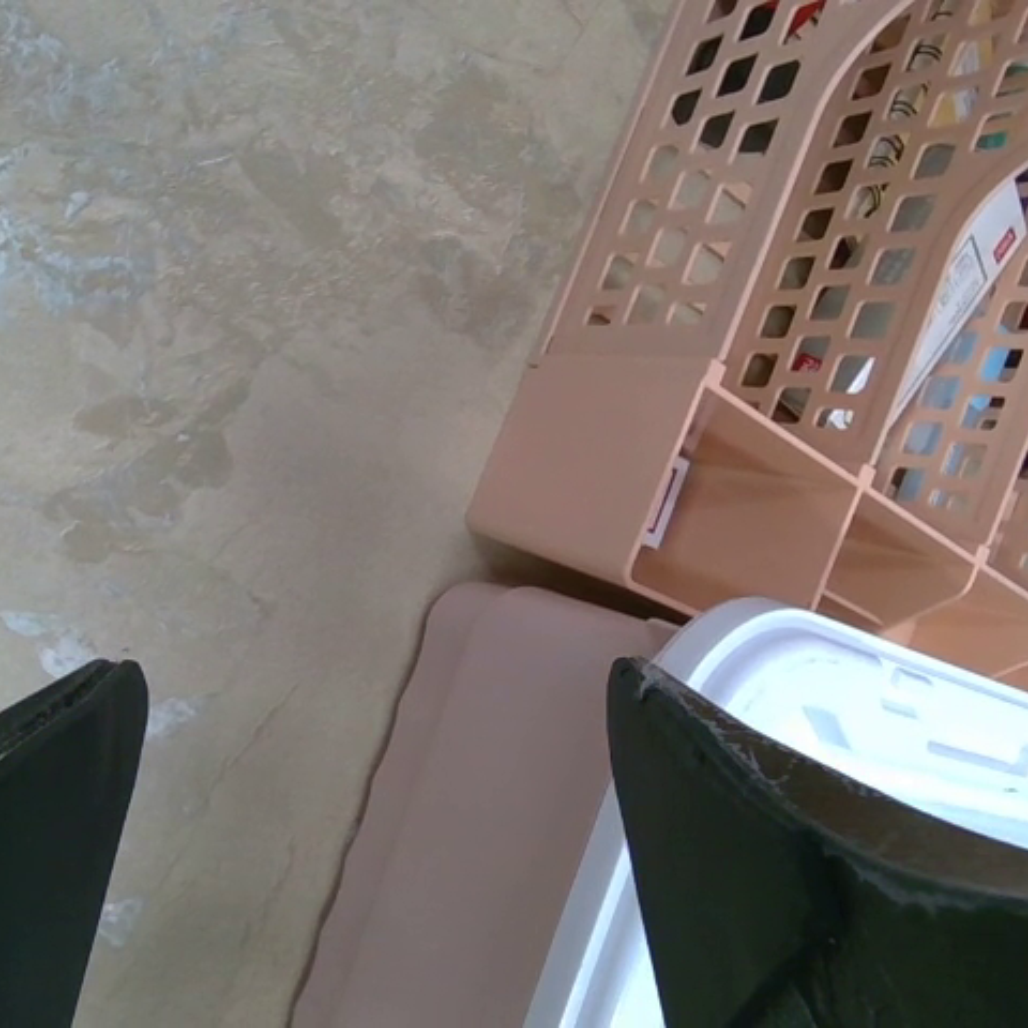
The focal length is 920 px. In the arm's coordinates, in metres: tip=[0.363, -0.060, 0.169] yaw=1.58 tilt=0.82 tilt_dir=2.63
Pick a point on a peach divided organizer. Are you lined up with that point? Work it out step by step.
Peach divided organizer: at (945, 373)
Going straight down, the gripper lands at: (151, 539)
Gap right in the picture ≈ 0.316 m
Gap up in the picture ≈ 0.056 m
Picture right, in the arm's axes = (cos(yaw), sin(yaw)) = (cos(1.58), sin(1.58)) = (-0.009, 1.000)
Picture up, in the arm's axes = (-sin(yaw), cos(yaw)) = (-1.000, -0.009)
Move = gap right * picture right + gap up * picture up = 0.316 * (-0.009, 1.000) + 0.056 * (-1.000, -0.009) = (-0.059, 0.315) m
Target = tip + move = (0.363, -0.060) + (-0.059, 0.315) = (0.304, 0.255) m
Length of the move = sqrt((-0.059)^2 + 0.315^2) = 0.320 m
Lined up (within 0.02 m)? 0.320 >= 0.02, so no
